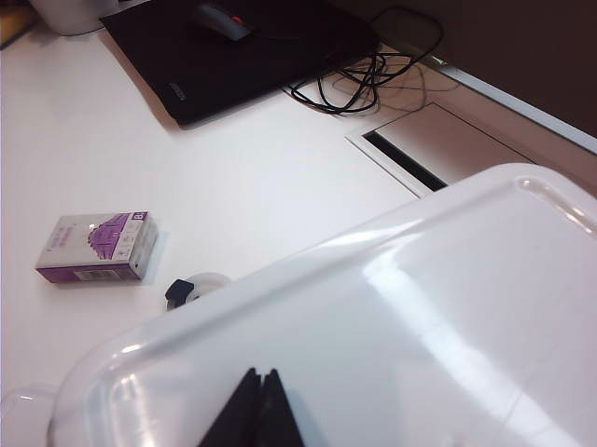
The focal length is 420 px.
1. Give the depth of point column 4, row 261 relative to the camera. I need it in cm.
about 36.7 cm
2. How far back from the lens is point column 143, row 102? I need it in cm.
about 52.6 cm
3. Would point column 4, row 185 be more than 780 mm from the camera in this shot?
no
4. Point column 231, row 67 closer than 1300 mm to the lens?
yes
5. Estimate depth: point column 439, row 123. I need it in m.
about 0.444 m
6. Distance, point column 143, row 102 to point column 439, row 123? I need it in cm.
about 35.3 cm
